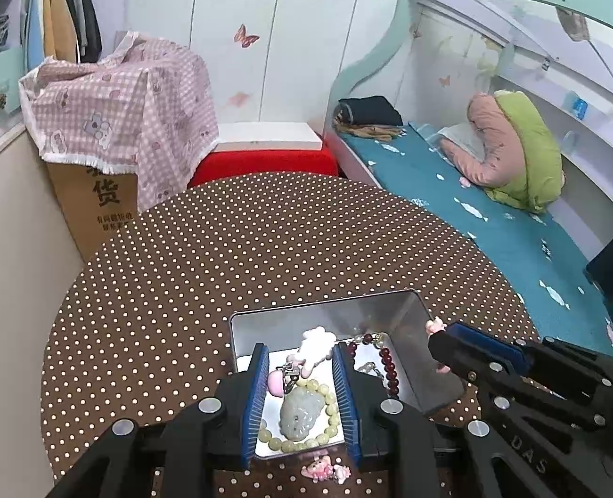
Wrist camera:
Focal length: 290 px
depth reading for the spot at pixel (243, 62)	1.3 metres
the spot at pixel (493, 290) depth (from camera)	0.3 metres
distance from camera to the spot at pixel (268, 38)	1.2 metres
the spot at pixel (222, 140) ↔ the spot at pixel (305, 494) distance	1.4 metres
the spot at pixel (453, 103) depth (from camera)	1.6 metres
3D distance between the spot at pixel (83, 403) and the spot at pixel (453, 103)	2.2 metres
